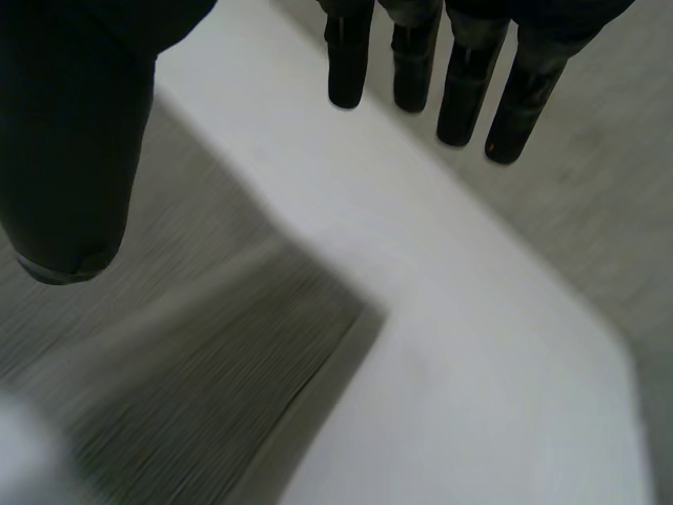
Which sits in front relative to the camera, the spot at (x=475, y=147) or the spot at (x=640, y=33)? the spot at (x=640, y=33)
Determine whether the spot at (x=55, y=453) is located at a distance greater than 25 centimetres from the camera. no
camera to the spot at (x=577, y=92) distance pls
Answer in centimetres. around 52.1 centimetres
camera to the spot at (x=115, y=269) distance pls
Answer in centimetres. around 22.3 centimetres
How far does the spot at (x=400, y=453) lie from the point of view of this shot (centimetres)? around 25.0 centimetres
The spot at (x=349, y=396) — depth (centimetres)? around 25.7 centimetres
